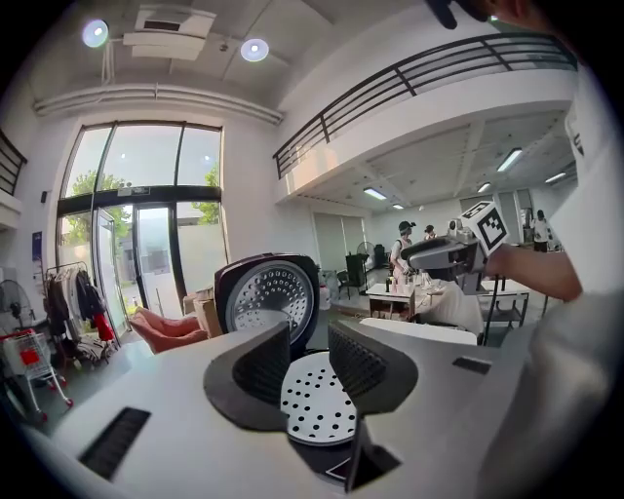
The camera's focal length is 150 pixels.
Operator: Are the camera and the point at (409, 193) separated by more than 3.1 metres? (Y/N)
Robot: Y
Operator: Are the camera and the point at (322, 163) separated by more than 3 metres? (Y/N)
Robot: N
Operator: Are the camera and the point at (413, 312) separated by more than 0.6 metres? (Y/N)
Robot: Y
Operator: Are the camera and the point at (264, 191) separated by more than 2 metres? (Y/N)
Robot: Y
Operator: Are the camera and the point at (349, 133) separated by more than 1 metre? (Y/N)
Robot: Y
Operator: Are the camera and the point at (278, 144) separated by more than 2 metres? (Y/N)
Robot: Y
